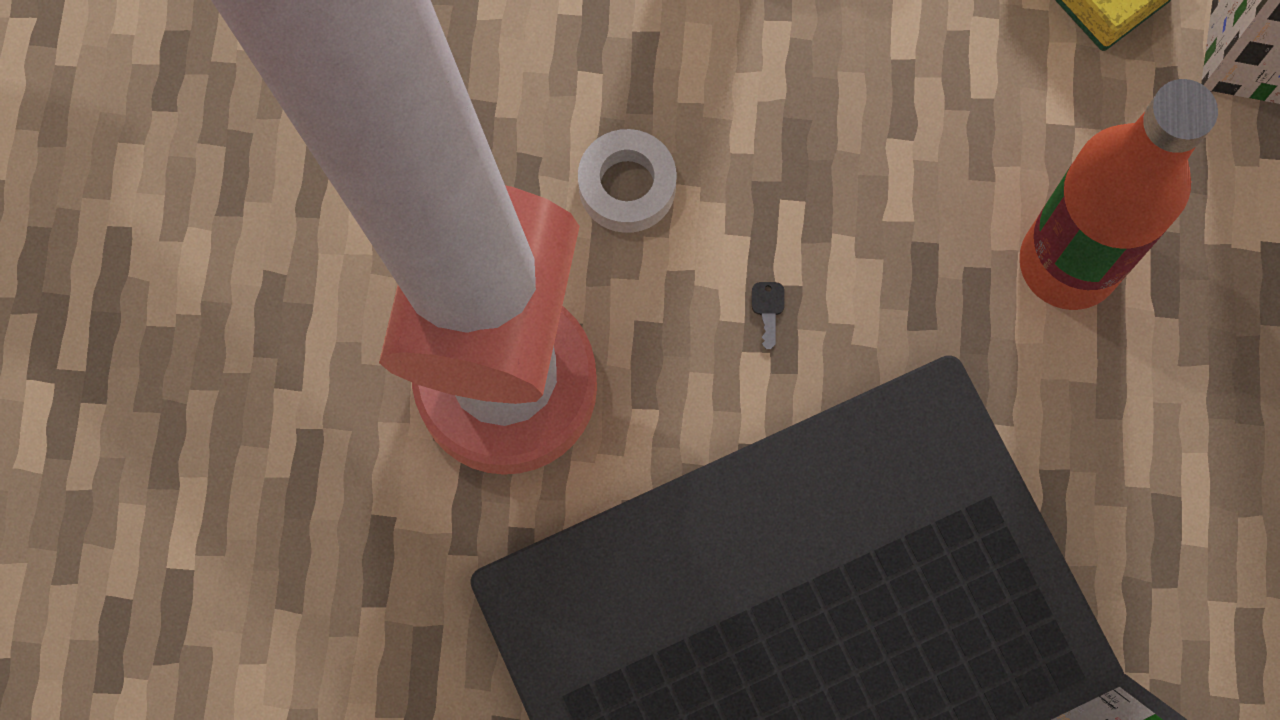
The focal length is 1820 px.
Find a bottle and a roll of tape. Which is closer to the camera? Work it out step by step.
Bottle: at (1117, 199), depth ≈ 90.8 cm
Roll of tape: at (618, 152), depth ≈ 106.5 cm
Comparison: 90.8 < 106.5
Answer: bottle
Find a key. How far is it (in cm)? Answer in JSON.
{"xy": [768, 308], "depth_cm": 105.5}
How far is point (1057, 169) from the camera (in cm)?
108.0
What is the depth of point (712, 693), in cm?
99.1
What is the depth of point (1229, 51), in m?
1.039
